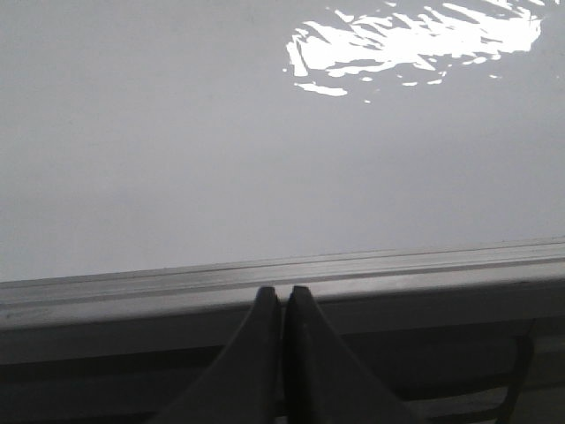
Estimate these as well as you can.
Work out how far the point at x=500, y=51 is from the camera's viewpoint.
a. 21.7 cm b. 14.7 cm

a

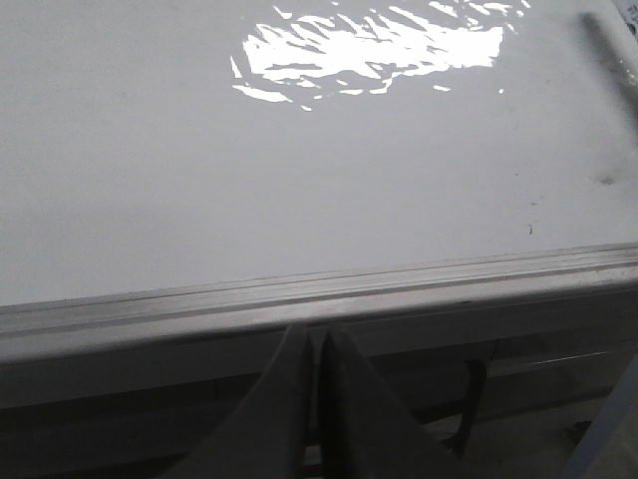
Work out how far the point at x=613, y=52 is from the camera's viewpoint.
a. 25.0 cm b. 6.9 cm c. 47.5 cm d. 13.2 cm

a

